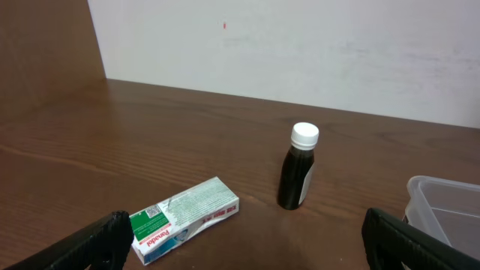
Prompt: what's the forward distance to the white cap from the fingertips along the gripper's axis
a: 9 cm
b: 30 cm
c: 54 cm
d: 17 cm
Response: d: 17 cm

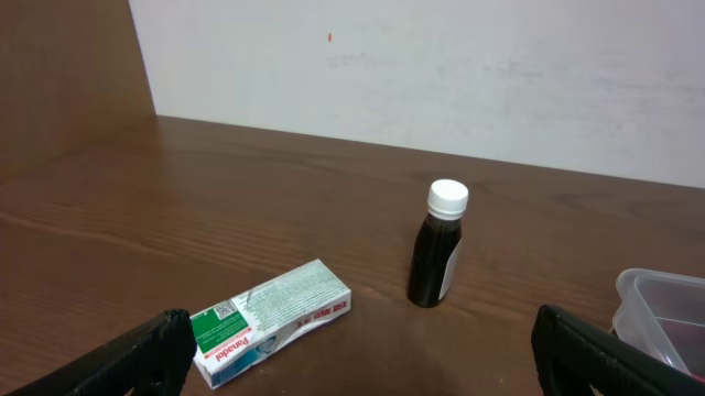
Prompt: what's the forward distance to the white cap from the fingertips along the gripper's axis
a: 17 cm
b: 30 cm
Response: a: 17 cm

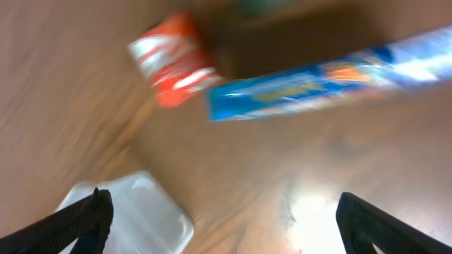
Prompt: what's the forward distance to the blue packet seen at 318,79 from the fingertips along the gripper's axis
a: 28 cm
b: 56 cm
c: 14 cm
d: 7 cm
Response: d: 7 cm

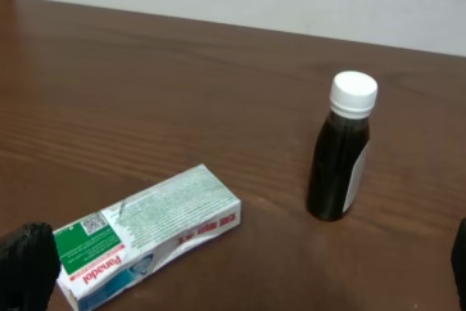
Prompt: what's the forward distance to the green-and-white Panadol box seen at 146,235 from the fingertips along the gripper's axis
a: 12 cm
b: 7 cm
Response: a: 12 cm

